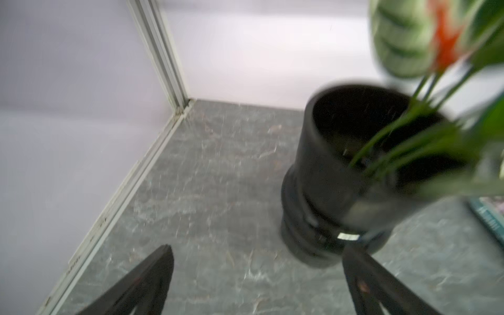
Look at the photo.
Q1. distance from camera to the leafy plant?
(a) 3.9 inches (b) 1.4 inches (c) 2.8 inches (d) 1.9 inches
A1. c

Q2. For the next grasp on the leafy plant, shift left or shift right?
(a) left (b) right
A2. b

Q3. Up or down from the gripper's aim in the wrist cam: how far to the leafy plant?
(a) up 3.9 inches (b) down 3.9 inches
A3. a

